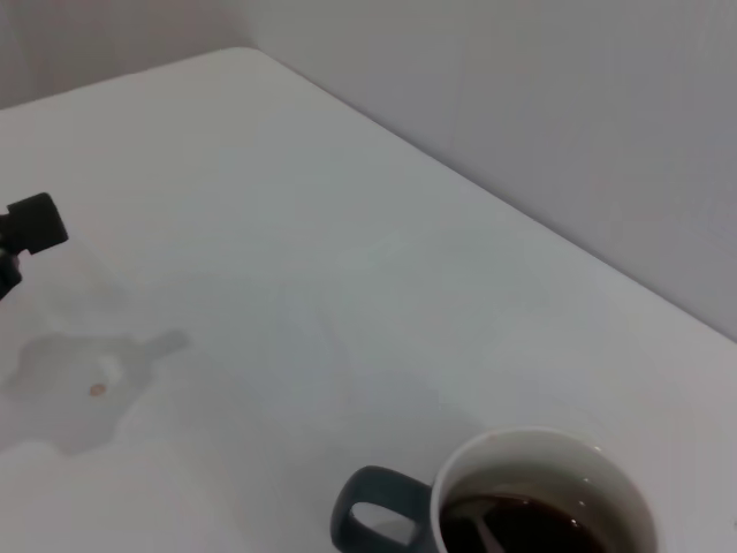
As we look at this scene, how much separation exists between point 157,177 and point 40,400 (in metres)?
0.208

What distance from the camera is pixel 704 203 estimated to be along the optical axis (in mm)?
396

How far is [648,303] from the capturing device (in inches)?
17.53

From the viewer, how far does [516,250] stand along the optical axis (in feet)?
1.566

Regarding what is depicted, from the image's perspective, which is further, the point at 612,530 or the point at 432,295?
the point at 432,295

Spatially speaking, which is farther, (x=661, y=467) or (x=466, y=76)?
(x=466, y=76)

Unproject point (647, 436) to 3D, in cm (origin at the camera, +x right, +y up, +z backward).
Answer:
(14.3, -8.3, -37.0)

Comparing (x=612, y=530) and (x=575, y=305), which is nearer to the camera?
(x=612, y=530)

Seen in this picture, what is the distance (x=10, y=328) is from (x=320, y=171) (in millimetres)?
242

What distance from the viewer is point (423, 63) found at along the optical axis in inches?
20.52

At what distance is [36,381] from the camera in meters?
0.374

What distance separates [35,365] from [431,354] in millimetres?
218

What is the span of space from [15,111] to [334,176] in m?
0.276

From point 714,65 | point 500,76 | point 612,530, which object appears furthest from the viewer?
point 500,76

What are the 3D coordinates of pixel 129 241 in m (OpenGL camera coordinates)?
(-0.163, 0.024, -0.464)

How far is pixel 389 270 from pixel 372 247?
26 millimetres

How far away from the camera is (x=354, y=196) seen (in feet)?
1.690

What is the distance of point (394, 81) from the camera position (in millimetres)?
557

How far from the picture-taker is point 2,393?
14.49 inches

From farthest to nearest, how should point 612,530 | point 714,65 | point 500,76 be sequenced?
point 500,76 → point 714,65 → point 612,530

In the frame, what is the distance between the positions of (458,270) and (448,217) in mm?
58

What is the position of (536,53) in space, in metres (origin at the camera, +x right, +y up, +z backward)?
(0.099, 0.140, -0.437)

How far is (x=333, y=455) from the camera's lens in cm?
34.9
